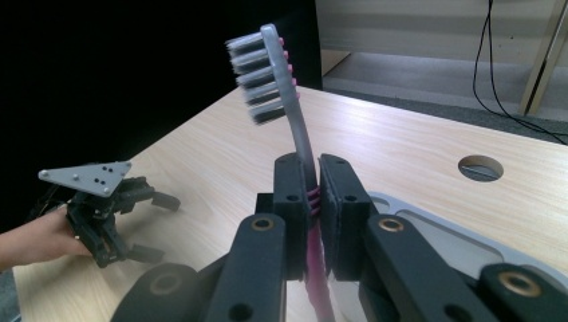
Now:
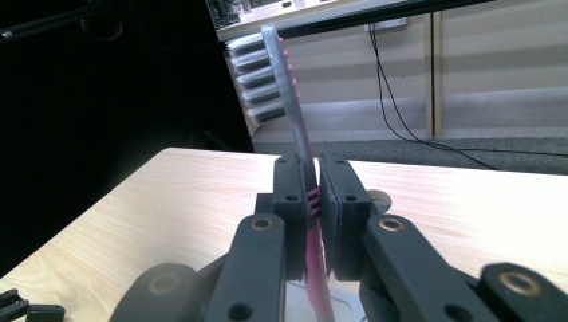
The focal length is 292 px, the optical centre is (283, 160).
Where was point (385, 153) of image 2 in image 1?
[461, 122]
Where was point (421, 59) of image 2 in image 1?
[544, 19]
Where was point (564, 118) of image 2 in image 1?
out of view
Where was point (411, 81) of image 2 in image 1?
[521, 44]
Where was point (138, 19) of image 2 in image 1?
out of view
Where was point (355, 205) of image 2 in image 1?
on the gripper
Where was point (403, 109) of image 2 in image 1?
[497, 77]
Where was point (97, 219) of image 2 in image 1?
[194, 132]
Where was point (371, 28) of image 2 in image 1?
out of view
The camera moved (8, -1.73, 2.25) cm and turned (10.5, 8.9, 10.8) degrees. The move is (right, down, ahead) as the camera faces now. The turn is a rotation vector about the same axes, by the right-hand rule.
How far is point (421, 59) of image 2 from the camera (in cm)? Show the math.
In image 1: (544, 19)
Lens distortion: small
Corrected for the turn = (544, 19) rotated by (-10.5, -8.9, -10.8) degrees = (437, 57)
Parallax in x = 437 - 421 = 16 px
Pixels from centre = 437 - 283 = 154 px
Depth = (focal length * move right - pixels from centre * move ahead) / parallax = (292 * 8 - 154 * 2.25) / 16 = (2336 - 346.5) / 16 = 1989.5 / 16 = 124.3 cm
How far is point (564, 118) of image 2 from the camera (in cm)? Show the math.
In image 1: out of view, so can't triangulate
Estimated depth ≈ 123.8 cm
